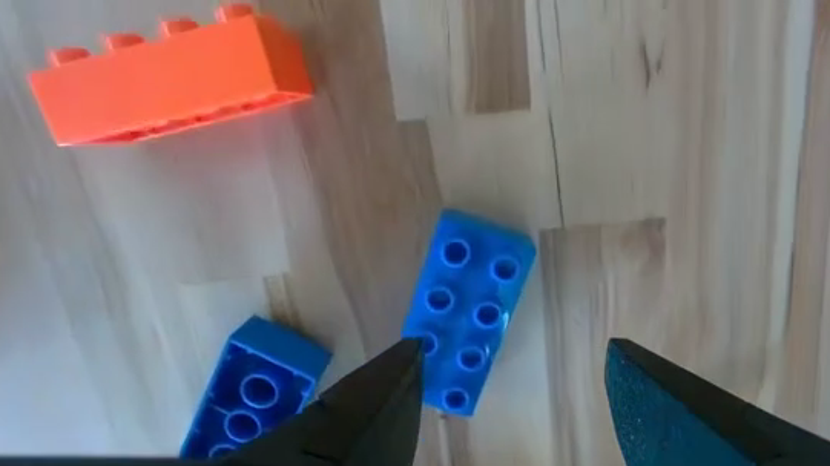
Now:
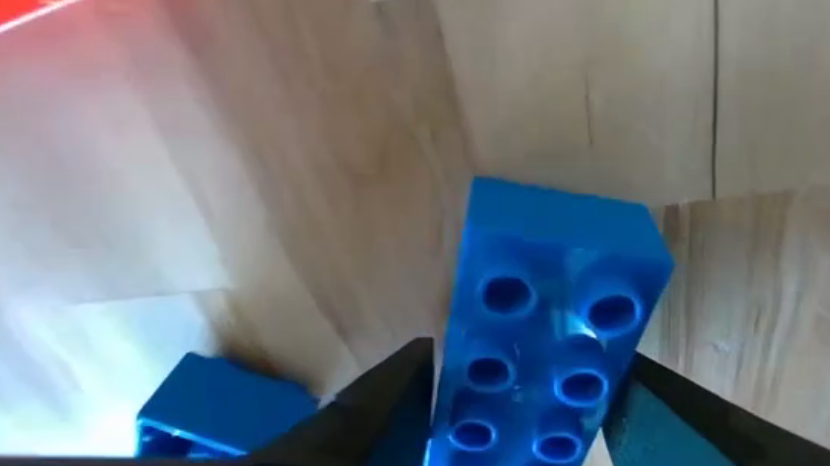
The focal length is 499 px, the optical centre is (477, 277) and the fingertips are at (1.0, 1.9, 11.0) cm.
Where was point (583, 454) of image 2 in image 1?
[487, 366]
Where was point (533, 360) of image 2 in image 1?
[463, 296]
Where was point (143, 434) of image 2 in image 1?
[227, 354]
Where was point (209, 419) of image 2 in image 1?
[269, 347]
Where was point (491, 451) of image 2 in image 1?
[433, 357]
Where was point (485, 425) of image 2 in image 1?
[432, 337]
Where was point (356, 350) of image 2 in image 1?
[360, 318]
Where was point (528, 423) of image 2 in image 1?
[456, 341]
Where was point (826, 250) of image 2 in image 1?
[625, 259]
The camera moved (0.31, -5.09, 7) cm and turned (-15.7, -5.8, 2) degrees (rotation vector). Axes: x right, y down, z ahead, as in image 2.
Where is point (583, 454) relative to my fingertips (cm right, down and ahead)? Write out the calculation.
Match in image 1: (487, 366)
Lens distortion: small
Without the rotation = (487, 366) rotated by (15.7, 5.8, -2) degrees = (538, 227)
Shift in y = 227 − 454 = -227 px
Pixels from centre = 227 − 277 = -50 px
Depth = (focal length × move down − pixels from centre × move ahead) / shift = (499 × (-5.09) − (-50) × 7) / (-227) = (-2539.91 − (-350)) / (-227) = -2189.91 / (-227) = 9.6 cm
Right of the camera = (x − centre x) × depth / focal length = (583 − 477) × 9.6 / 499 = 2.0 cm
Down from the camera = (y − centre y) × depth / focal length = (454 − 277) × 9.6 / 499 = 3.4 cm
From the fingertips = (right, down, depth) − fingertips = (2.0, 3.4, 9.6) − (1.0, 1.9, 11.0) = (1.0, 1.5, -1.4) cm
Would the fingertips close on that exact spot? maybe
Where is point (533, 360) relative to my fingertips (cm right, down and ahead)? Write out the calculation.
Match in image 1: (463, 296)
Lens distortion: small
Without the rotation = (463, 296) rotated by (15.7, 5.8, -2) degrees = (512, 156)
Shift in y = 156 − 360 = -204 px
Pixels from centre = 156 − 277 = -121 px
Depth = (focal length × move down − pixels from centre × move ahead) / shift = (499 × (-5.09) − (-121) × 7) / (-204) = (-2539.91 − (-847)) / (-204) = -1692.91 / (-204) = 8.3 cm
Right of the camera = (x − centre x) × depth / focal length = (533 − 477) × 8.3 / 499 = 0.9 cm
Down from the camera = (y − centre y) × depth / focal length = (360 − 277) × 8.3 / 499 = 1.4 cm
From the fingertips = (right, down, depth) − fingertips = (0.9, 1.4, 8.3) − (1.0, 1.9, 11.0) = (-0.1, -0.5, -2.7) cm
Would the fingertips close on that exact spot? maybe
